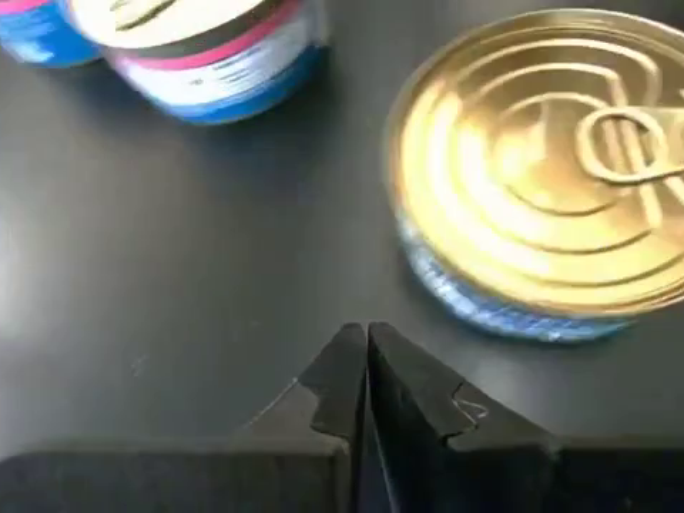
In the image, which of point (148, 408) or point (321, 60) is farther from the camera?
point (321, 60)

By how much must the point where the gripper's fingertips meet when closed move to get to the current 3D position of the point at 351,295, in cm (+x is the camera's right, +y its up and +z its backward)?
(-0.3, 0.8, -3.8)

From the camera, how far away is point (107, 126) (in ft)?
0.62

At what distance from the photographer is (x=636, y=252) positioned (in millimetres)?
103

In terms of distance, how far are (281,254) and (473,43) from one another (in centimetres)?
8.5

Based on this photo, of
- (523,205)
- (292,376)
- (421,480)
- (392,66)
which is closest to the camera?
(421,480)

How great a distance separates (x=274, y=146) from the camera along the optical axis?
0.570 feet

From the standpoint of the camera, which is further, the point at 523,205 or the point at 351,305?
the point at 351,305

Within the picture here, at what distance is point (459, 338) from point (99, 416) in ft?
0.39

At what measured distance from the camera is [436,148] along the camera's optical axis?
0.381ft

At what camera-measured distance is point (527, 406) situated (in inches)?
5.08

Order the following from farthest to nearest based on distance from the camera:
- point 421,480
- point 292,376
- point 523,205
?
point 292,376 → point 523,205 → point 421,480

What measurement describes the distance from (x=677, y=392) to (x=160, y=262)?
0.16m

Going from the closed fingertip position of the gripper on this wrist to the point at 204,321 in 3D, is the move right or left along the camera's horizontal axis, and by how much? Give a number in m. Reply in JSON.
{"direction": "left", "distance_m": 0.052}

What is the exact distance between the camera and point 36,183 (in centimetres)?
18.6

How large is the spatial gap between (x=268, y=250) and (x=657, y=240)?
110 millimetres

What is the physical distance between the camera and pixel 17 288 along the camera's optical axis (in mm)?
168

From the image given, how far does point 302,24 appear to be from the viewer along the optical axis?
0.535ft

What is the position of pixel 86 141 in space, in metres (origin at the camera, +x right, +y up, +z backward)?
(-0.108, 0.048, -0.190)

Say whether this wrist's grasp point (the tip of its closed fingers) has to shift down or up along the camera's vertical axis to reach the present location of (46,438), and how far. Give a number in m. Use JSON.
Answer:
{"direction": "down", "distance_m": 0.039}

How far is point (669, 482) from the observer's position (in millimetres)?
36

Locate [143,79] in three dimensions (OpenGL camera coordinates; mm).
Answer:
(-68, 60, -154)

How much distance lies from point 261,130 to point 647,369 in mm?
148

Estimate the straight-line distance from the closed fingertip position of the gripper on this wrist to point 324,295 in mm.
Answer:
42

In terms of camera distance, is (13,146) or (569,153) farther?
(13,146)

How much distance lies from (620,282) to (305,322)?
0.09m

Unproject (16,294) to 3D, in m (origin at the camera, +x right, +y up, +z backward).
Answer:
(-0.123, -0.014, -0.168)
